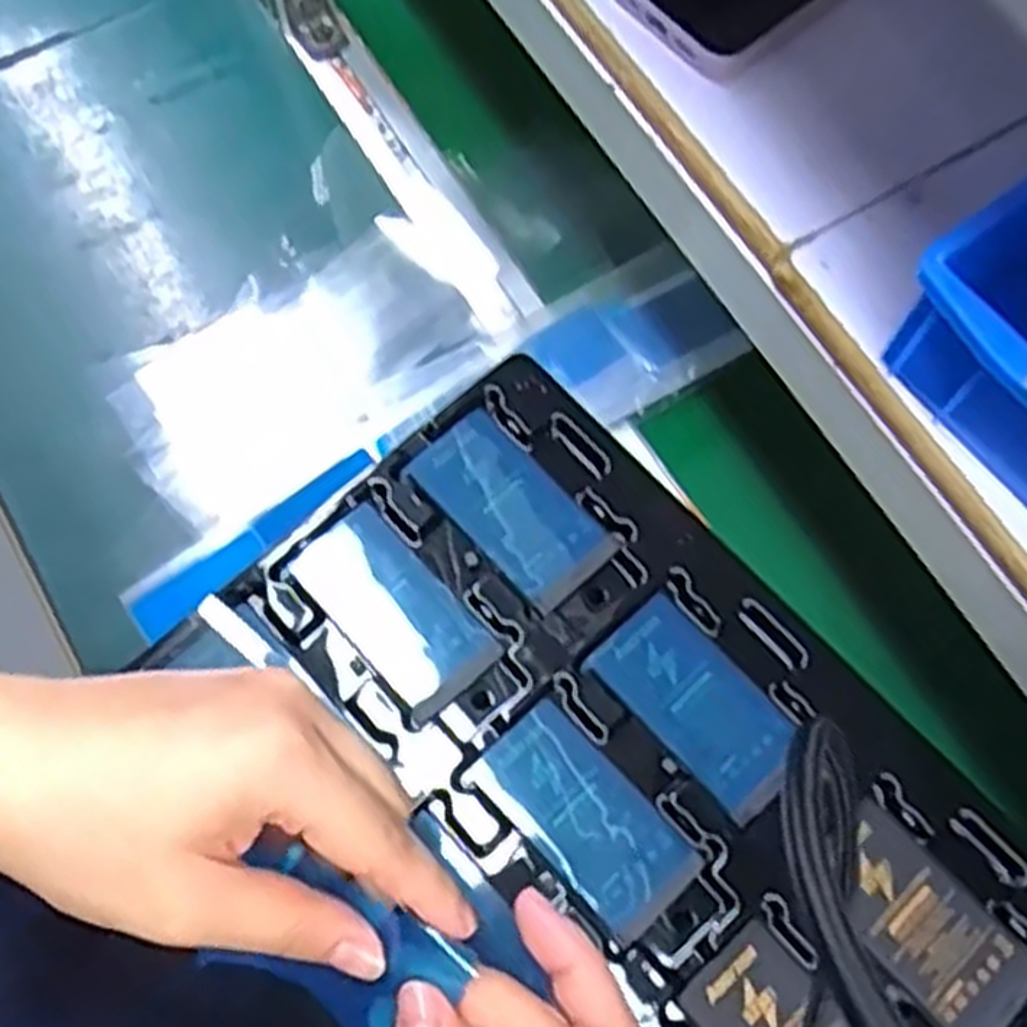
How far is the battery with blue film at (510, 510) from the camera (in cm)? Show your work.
Edges: (437, 437), (583, 582)
Physical span ≈ 8.3 cm
Apparent span = sqrt((583 - 437)^2 + (582 - 437)^2) = 206 px
Focal length ≈ 1070 px
Distance from the camera = focal length * physical span / apparent span = 1070 * 8.3 / 206 = 43.1 cm
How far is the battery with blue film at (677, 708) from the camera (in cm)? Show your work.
Edges: (615, 630), (776, 794)
Physical span ≈ 8.7 cm
Apparent span = sqrt((776 - 615)^2 + (794 - 630)^2) = 230 px
Distance from the camera = focal length * physical span / apparent span = 1070 * 8.7 / 230 = 40.5 cm
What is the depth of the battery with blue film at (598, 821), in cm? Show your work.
Edges: (504, 734), (667, 907)
Physical span ≈ 8.7 cm
Apparent span = sqrt((667 - 504)^2 + (907 - 734)^2) = 238 px
Distance from the camera = focal length * physical span / apparent span = 1070 * 8.7 / 238 = 39.1 cm
